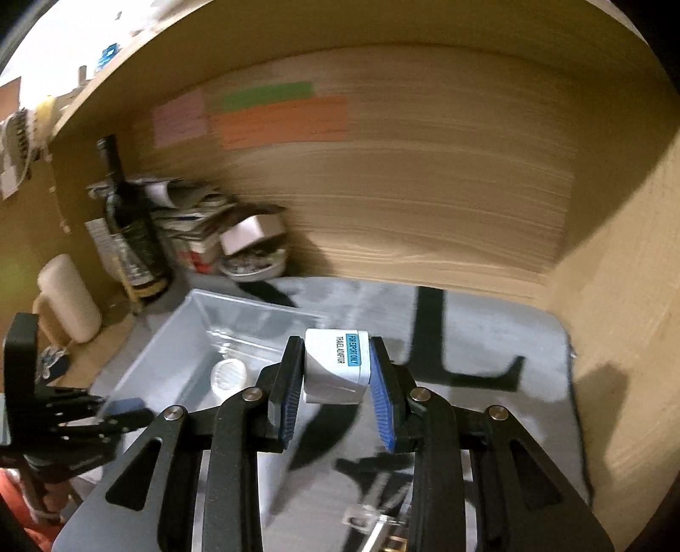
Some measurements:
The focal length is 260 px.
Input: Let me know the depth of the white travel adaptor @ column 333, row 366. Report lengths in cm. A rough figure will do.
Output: 11 centimeters.
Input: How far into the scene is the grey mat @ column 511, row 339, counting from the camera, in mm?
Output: 257 millimeters.
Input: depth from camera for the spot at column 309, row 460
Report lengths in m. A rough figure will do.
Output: 0.19 meters.
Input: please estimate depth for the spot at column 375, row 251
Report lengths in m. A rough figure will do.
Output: 0.39 meters.
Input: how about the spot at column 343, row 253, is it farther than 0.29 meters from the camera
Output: Yes.
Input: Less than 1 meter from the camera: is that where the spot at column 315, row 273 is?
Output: Yes.
